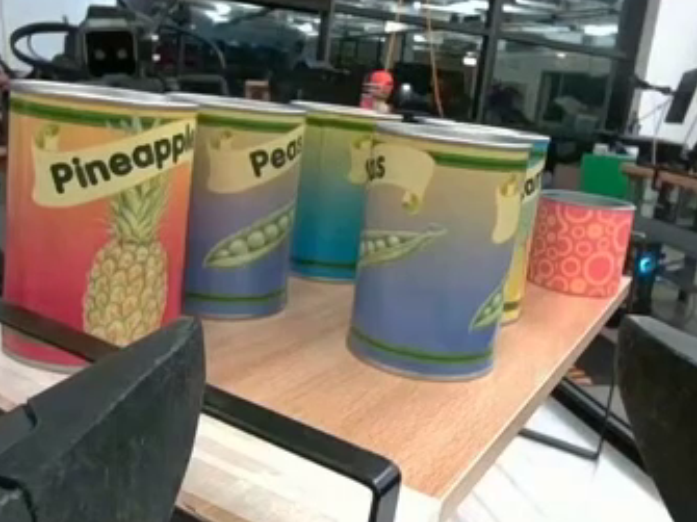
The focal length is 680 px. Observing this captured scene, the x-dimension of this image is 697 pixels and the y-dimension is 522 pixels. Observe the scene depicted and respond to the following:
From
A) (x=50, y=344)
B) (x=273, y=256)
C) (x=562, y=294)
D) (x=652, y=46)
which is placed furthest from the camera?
(x=652, y=46)

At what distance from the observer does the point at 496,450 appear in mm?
229

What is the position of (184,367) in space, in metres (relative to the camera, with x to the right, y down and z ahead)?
(-0.023, 0.015, 0.095)

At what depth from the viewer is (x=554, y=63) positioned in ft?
11.988

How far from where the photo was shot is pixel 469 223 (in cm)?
26.3

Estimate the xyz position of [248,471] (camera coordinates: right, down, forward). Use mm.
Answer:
(-26, 56, 181)

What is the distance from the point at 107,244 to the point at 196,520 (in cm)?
11.1

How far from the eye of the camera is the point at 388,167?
272 mm

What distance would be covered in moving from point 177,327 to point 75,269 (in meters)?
0.157

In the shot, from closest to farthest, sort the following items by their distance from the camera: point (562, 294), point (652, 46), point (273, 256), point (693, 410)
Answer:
point (693, 410) → point (273, 256) → point (562, 294) → point (652, 46)

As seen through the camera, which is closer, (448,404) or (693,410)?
(693,410)

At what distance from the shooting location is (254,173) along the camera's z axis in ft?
0.976

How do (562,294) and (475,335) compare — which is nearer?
(475,335)

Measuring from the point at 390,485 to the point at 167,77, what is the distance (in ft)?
1.608

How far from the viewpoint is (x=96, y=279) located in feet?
0.796

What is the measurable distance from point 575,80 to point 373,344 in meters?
3.774

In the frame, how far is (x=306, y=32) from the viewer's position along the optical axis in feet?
11.181

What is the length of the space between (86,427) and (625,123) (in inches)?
161.86

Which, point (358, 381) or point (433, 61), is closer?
point (358, 381)

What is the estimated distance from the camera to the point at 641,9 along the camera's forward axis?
3650mm

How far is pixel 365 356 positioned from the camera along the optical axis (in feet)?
0.913

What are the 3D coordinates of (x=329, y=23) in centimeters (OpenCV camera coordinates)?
(-9.3, -121.2, 342.2)

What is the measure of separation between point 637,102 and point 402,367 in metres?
3.596
